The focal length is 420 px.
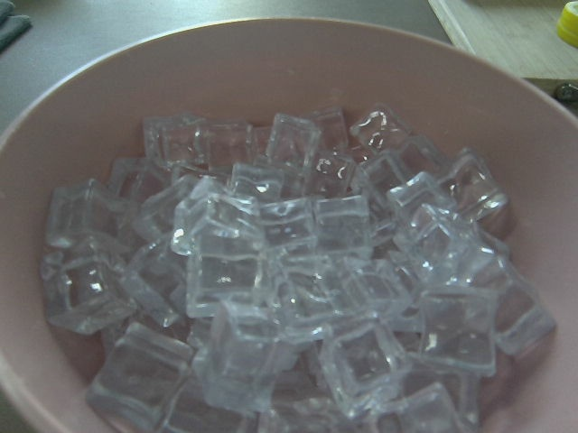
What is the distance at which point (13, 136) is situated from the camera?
0.565ft

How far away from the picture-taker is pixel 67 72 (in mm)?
343

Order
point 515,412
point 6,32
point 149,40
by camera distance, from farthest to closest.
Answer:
point 6,32, point 149,40, point 515,412

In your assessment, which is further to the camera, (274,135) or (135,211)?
(274,135)

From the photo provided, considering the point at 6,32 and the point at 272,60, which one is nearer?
the point at 272,60

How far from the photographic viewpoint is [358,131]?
9.62 inches

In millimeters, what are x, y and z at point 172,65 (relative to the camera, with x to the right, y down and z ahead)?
(-61, -81, 222)

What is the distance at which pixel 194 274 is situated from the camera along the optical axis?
0.529ft

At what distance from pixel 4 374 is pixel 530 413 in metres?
0.166

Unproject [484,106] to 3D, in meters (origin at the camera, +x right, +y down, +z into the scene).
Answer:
(0.104, -0.060, 0.224)

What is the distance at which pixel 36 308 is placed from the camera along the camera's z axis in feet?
0.491

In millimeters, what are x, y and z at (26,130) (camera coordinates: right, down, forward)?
(-111, -38, 177)

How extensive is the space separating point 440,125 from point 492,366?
138 mm

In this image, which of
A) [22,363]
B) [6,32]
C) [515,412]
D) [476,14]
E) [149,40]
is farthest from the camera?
[476,14]

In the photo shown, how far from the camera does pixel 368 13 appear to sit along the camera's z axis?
0.436 m

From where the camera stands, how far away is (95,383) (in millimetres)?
133

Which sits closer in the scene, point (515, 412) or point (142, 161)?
point (515, 412)

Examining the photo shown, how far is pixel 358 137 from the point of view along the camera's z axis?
0.245 meters

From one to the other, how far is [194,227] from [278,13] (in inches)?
13.28

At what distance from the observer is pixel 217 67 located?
232 mm

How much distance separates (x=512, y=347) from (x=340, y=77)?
0.164 m

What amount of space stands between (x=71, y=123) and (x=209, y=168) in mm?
68

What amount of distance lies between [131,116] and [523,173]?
0.664ft
